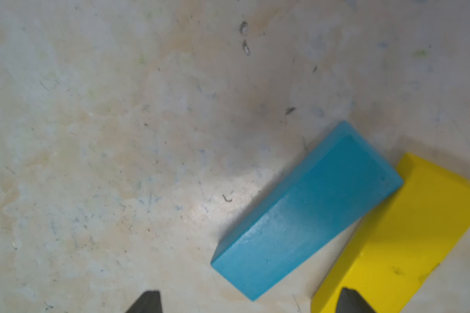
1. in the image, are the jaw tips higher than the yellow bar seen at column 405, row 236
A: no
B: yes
A
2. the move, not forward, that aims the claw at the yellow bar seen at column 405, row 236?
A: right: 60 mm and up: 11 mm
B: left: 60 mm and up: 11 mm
A
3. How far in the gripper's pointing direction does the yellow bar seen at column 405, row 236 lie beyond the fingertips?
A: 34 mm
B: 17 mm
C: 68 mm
B
